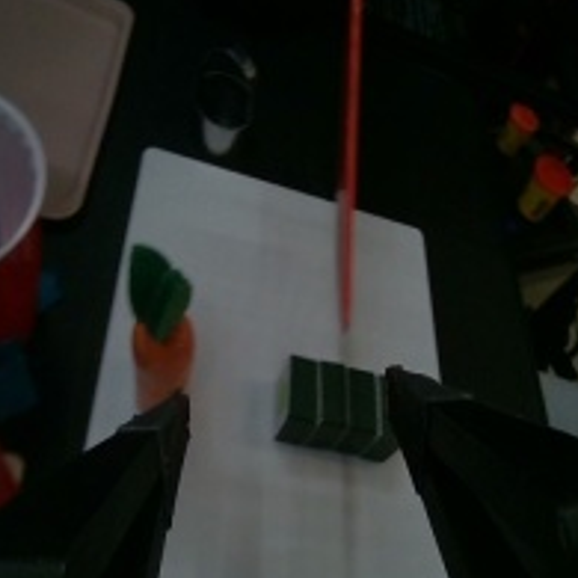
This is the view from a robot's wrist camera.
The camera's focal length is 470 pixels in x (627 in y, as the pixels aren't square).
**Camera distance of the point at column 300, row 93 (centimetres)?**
52.2cm

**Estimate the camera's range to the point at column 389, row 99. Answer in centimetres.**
56.7cm

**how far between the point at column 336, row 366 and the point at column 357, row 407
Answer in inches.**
1.1in

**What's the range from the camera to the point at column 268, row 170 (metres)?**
0.460m

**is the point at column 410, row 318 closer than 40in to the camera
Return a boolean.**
true

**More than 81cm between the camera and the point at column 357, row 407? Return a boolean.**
false

